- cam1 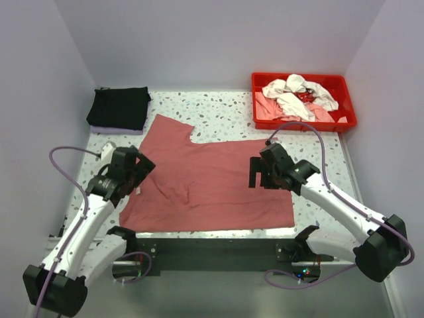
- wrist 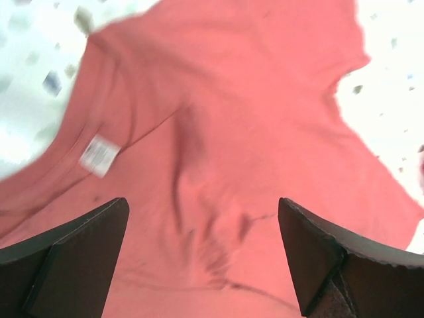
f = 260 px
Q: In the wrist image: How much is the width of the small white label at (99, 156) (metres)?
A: approx. 0.025 m
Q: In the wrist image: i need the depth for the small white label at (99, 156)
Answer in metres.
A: approx. 0.235 m
